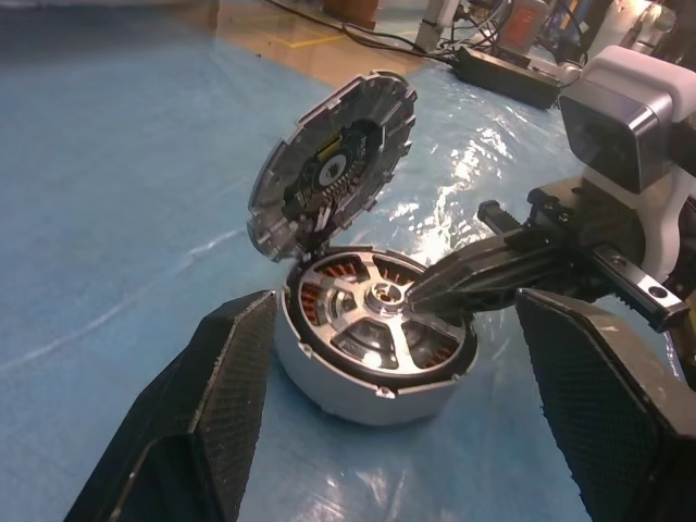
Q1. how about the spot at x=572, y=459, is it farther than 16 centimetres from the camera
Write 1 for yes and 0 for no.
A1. 0

